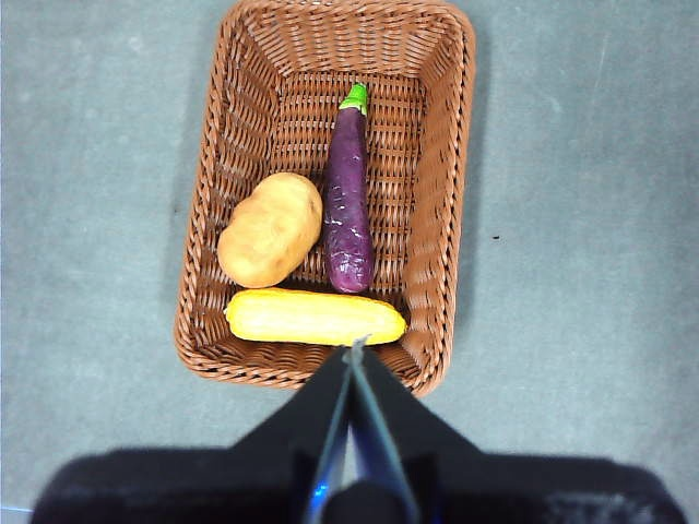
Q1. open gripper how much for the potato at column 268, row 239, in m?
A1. 0.062 m.

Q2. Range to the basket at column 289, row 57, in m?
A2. 0.416 m.

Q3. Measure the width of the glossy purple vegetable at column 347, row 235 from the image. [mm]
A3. 30 mm.

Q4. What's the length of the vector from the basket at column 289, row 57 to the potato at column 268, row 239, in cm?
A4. 17.0 cm.

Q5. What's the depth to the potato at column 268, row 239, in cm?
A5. 34.9 cm.

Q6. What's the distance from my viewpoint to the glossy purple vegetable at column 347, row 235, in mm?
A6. 360 mm.

